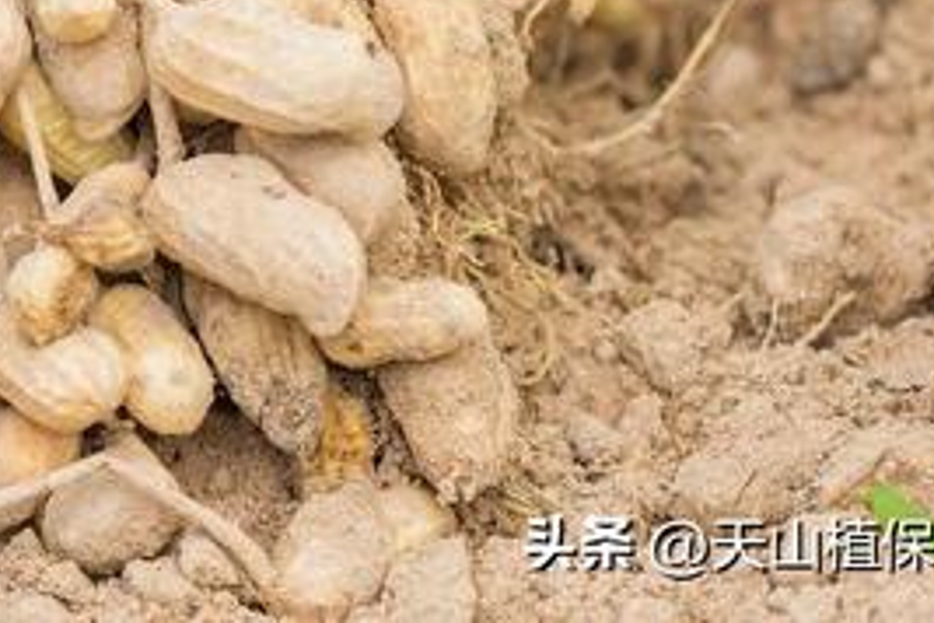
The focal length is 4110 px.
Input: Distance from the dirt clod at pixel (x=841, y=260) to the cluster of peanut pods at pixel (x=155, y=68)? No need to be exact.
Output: Best guess: 116 millimetres.
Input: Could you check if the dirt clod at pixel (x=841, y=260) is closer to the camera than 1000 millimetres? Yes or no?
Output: Yes
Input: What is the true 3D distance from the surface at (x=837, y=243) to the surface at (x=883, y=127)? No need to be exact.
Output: Around 52 millimetres, point to point.
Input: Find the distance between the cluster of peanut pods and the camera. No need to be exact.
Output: The camera is 582 millimetres from the cluster of peanut pods.
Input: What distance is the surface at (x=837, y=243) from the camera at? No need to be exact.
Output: I'd estimate 619 millimetres.
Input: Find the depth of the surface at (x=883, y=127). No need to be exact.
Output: Approximately 666 millimetres.
